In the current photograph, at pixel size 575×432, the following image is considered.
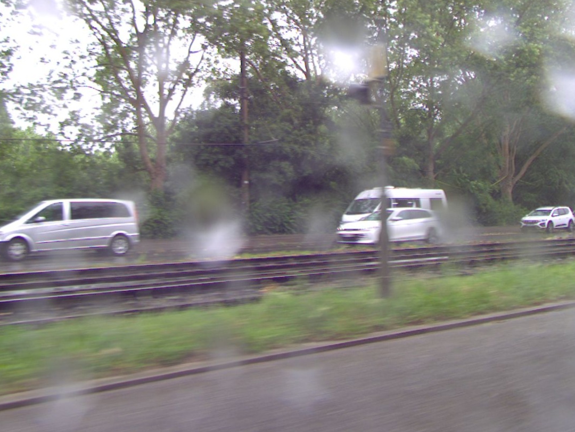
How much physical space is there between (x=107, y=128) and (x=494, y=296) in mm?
31111

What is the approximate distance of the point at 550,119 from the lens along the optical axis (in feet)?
146

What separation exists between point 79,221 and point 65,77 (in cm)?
1652

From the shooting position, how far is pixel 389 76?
255 inches

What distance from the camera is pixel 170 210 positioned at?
2505 cm

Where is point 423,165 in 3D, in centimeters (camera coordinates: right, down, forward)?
(994, -361, 3954)

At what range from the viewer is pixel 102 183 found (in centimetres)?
2360

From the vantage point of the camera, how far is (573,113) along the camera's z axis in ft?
163

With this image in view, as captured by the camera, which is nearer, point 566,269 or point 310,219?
point 566,269

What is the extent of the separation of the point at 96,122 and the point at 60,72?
18.0 feet

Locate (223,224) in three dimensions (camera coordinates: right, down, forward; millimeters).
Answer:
(-3310, 398, 26689)

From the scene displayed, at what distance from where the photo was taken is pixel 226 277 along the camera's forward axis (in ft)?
28.8

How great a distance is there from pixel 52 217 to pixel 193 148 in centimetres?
1170

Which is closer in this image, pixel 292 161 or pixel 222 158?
pixel 222 158

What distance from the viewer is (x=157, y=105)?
26.2 meters

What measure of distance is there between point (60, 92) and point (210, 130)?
982 cm

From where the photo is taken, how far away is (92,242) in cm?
1678

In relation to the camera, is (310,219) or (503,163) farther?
(503,163)

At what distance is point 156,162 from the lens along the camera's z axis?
25953mm

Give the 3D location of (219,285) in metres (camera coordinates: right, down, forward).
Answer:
(-1.16, 1.11, 8.73)

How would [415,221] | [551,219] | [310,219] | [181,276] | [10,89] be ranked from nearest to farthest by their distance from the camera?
[181,276] < [415,221] < [10,89] < [310,219] < [551,219]

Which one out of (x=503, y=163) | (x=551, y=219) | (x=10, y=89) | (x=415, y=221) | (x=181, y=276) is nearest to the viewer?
(x=181, y=276)

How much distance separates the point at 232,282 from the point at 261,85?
21440 millimetres
